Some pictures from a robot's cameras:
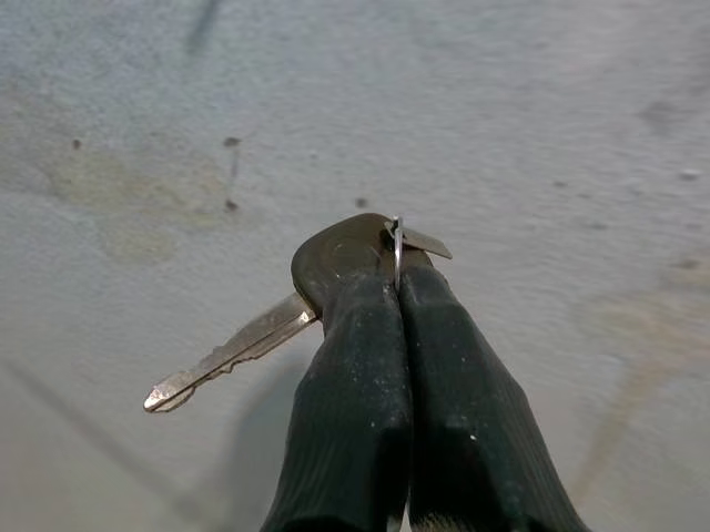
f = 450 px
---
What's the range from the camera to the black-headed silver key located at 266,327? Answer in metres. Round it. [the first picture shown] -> 0.14
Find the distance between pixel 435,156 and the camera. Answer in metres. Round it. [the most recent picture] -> 0.14
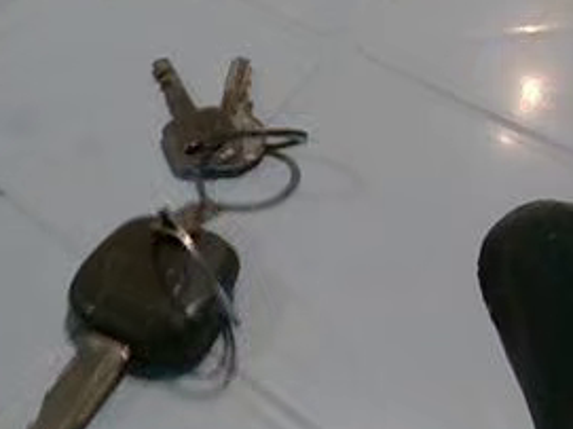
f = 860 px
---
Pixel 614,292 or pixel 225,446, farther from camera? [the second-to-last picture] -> pixel 225,446
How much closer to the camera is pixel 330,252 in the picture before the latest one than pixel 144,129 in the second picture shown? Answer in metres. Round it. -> 0.11
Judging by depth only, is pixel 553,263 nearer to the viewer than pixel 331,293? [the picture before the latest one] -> No
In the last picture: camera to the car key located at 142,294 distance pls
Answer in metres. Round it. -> 0.18
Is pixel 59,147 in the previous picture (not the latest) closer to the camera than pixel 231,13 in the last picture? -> Yes
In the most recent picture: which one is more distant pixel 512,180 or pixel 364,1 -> pixel 364,1
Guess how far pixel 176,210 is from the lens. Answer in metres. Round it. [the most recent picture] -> 0.21
